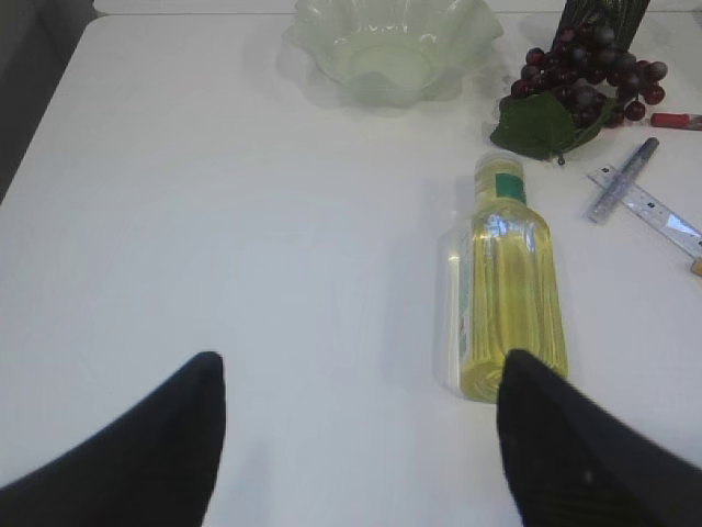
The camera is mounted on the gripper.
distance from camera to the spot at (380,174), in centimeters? 50.7 cm
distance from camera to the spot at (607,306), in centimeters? 41.9 cm
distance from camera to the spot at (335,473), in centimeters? 34.0 cm
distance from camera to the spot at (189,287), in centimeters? 42.6 cm
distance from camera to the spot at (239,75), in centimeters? 59.9 cm
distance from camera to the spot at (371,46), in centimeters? 63.5 cm
